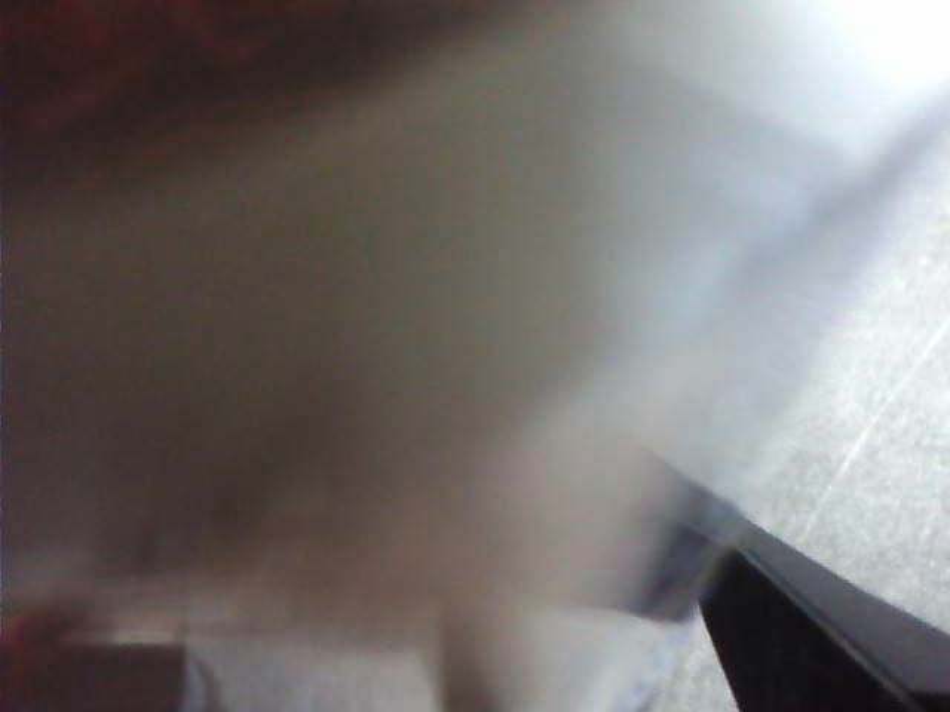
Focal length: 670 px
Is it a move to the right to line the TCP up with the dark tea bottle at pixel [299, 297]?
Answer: No
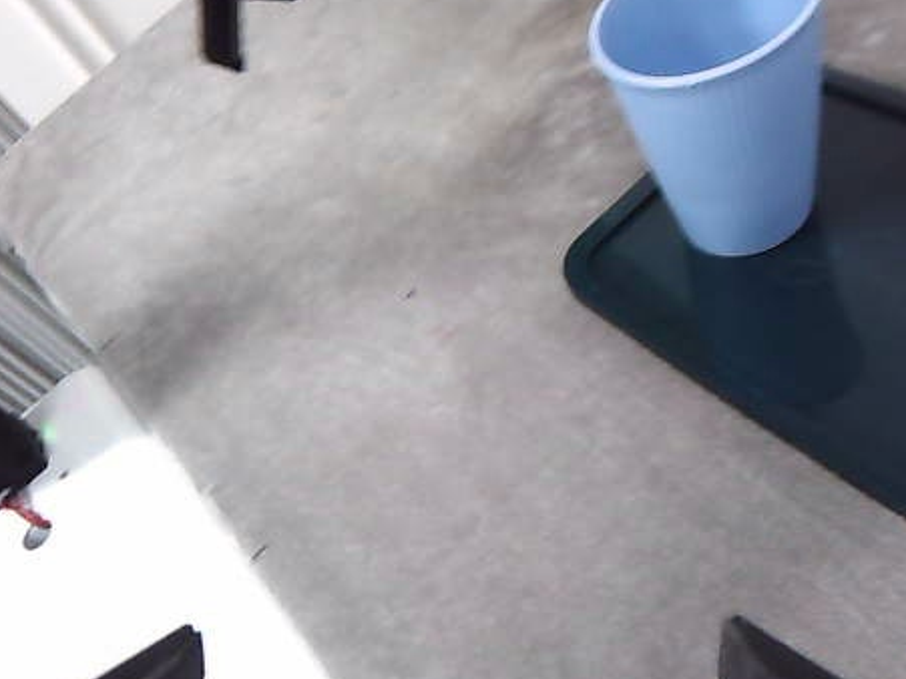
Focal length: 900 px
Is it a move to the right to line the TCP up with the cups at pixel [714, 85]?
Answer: Yes
